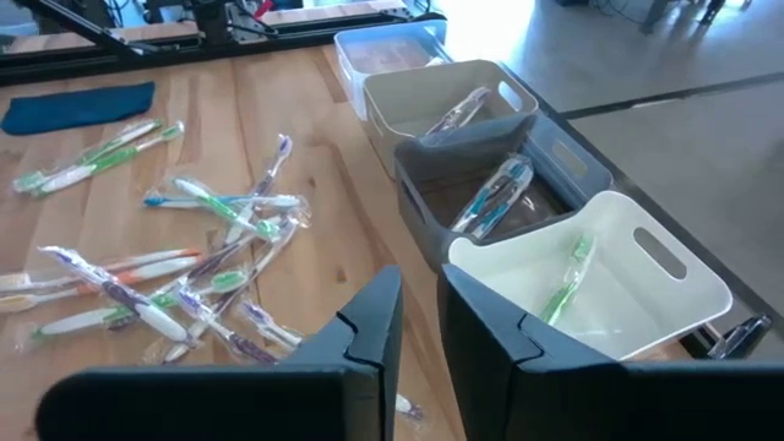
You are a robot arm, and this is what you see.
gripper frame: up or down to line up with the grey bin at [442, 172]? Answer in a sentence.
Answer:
To aim directly at the grey bin at [442, 172], the end effector must shift, in its own frame, down.
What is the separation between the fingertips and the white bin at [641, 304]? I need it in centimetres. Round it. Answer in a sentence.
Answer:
The separation between the fingertips and the white bin at [641, 304] measures 37 cm.
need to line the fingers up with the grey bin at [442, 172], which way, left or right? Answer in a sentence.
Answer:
With respect to the fingers, the grey bin at [442, 172] is located on the right.
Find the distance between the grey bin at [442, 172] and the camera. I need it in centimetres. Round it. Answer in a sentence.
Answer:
The grey bin at [442, 172] is at a depth of 48 cm.
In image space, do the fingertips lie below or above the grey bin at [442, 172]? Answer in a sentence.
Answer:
The fingertips appear below the grey bin at [442, 172] in the shot.
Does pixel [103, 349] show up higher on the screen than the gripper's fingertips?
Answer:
No.
